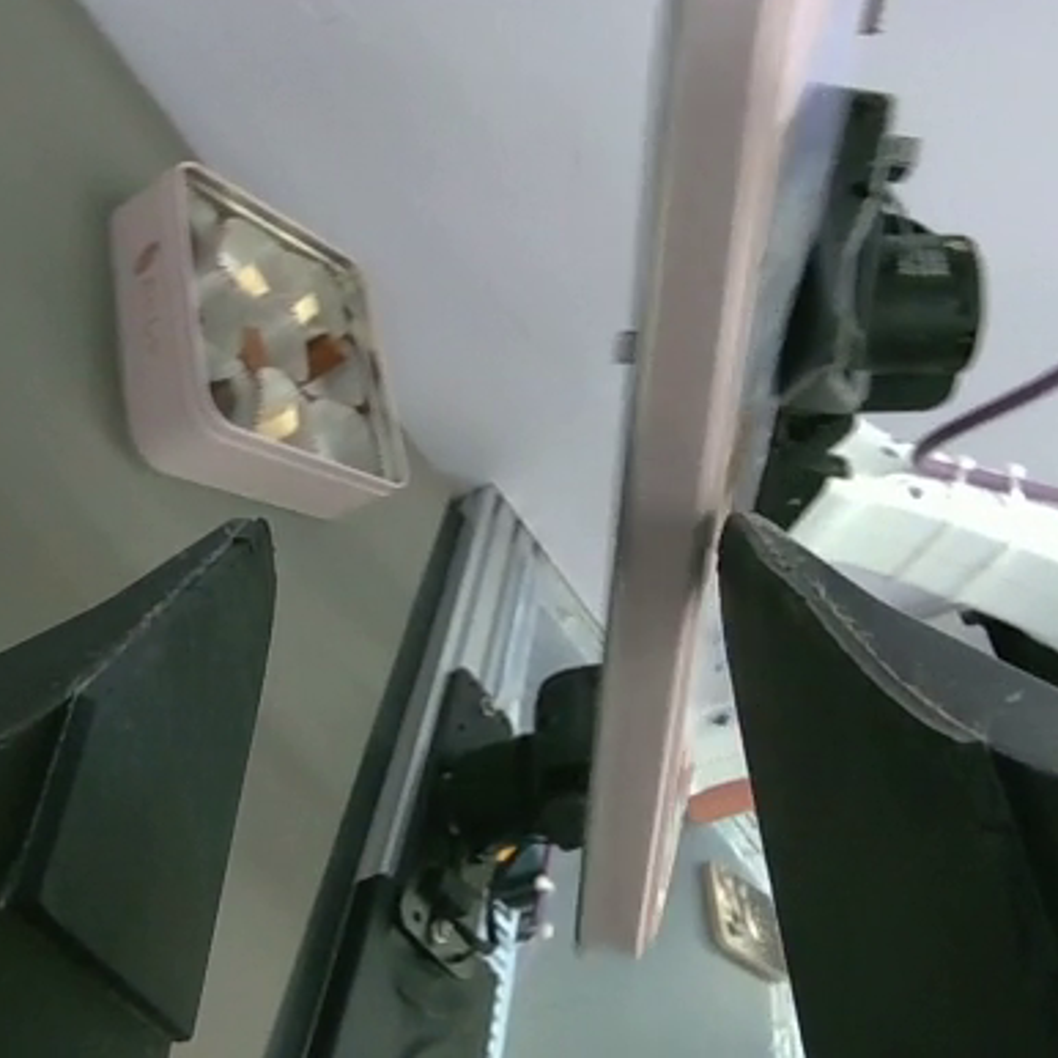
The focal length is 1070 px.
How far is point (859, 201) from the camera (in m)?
0.311
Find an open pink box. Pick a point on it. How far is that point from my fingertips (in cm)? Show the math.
Where the fingertips would meet: at (492, 540), depth ≈ 14.9 cm
Open pink box: at (157, 368), depth ≈ 58.3 cm
Forward = object depth - fingertip depth = 58.3 - 14.9 = 43.4 cm
Right of the fingertips ≈ -18.0 cm
Down from the fingertips ≈ -3.7 cm
Straight-line distance = sqrt(forward^2 + right^2 + down^2) = sqrt(43.4^2 + (-18.0)^2 + (-3.7)^2) = 47.1 cm
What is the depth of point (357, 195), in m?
0.815
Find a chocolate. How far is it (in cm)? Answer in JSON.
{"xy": [286, 330], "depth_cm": 70.7}
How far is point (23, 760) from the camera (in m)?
0.072
